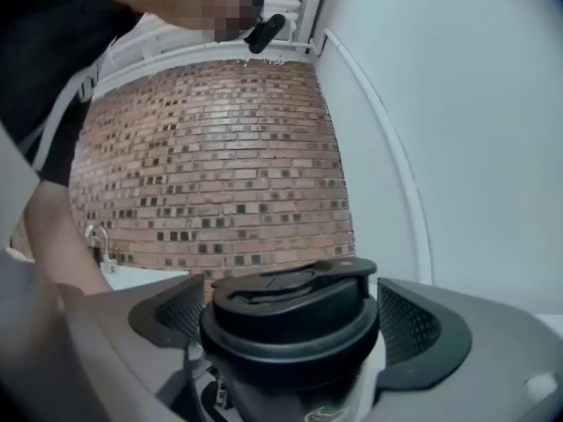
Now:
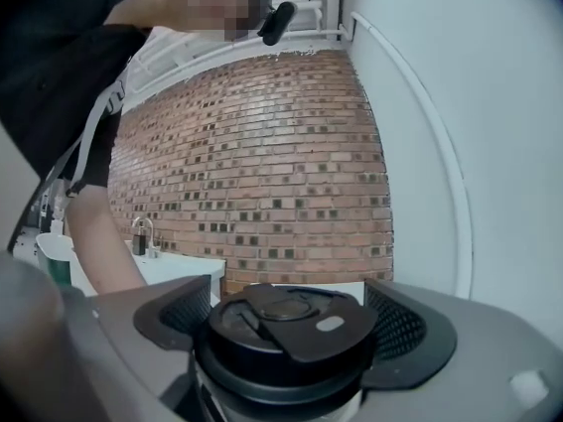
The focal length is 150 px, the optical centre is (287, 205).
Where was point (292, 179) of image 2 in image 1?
[255, 184]
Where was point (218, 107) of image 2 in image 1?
[181, 107]
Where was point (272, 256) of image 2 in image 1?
[238, 263]
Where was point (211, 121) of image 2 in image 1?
[173, 121]
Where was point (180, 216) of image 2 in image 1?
[136, 225]
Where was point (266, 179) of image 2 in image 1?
[229, 183]
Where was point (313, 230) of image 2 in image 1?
[278, 234]
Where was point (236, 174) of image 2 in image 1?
[197, 178]
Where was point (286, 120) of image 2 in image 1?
[250, 126]
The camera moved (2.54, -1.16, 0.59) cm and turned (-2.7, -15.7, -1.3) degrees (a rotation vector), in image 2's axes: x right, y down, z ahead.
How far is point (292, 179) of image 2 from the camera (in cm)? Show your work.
Same point in image 1: (255, 184)
Lens distortion: small
Corrected for the turn = (255, 184) rotated by (2.7, 15.7, 1.3) degrees = (297, 177)
Parallax in x = 297 − 292 = 5 px, too small to triangulate
Estimated depth ≈ 73.3 cm
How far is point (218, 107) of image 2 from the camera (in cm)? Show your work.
Same point in image 1: (181, 107)
Lens distortion: too large to triangulate
Estimated depth ≈ 89.3 cm
